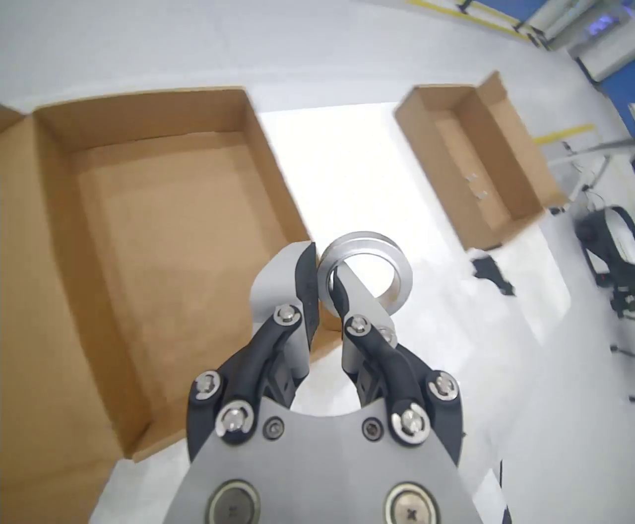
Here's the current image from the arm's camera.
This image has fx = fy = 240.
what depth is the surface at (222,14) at Roughly 119.1 cm
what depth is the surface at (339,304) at Roughly 11.7 cm
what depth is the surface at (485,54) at Roughly 231.6 cm
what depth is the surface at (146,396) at Roughly 23.5 cm
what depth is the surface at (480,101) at Roughly 52.3 cm
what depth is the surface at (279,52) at Roughly 125.9 cm
